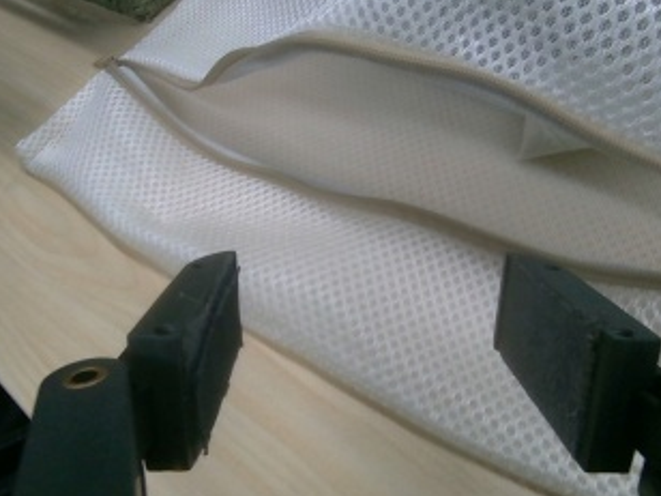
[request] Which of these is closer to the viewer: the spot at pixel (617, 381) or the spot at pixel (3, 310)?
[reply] the spot at pixel (617, 381)
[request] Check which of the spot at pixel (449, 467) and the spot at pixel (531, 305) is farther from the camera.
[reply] the spot at pixel (449, 467)
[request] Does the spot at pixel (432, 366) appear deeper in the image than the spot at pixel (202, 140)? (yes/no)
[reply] no
